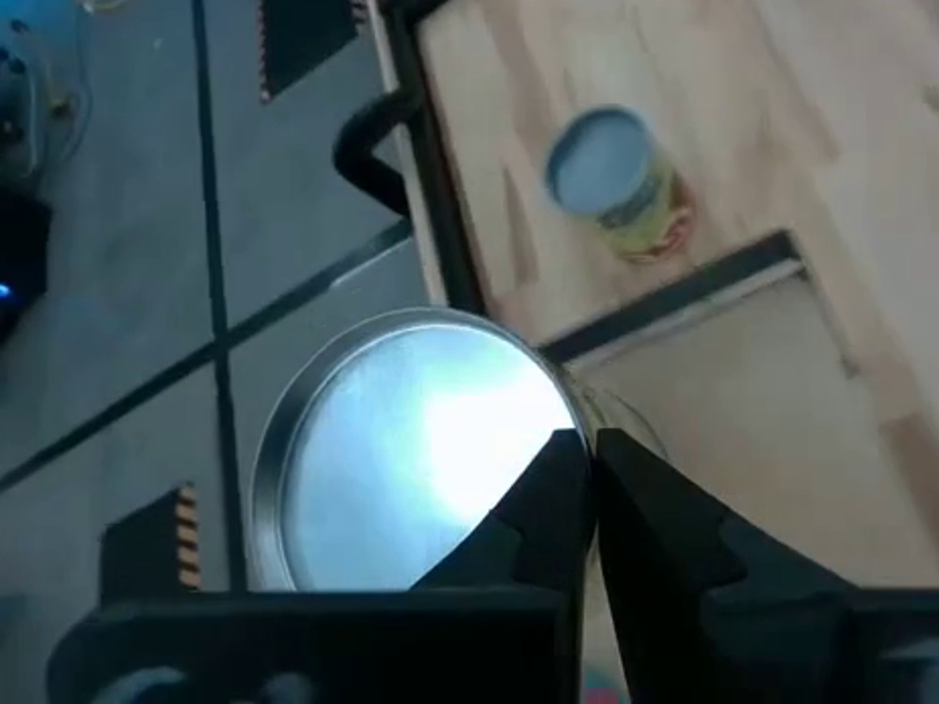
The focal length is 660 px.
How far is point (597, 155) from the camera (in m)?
0.36
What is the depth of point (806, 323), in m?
0.22
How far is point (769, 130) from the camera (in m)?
0.40
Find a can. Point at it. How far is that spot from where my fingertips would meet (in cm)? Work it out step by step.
Where the fingertips would meet: pixel (588, 460), depth ~ 11.0 cm
Can: pixel (613, 185), depth ~ 35.2 cm
Ahead = object depth - fingertip depth = 35.2 - 11.0 = 24.2 cm
Right of the fingertips ~ 3.6 cm
Down from the fingertips ~ -10.5 cm
Total distance = sqrt(ahead**2 + right**2 + down**2) = sqrt(24.2**2 + 3.6**2 + (-10.5)**2) = 26.6 cm
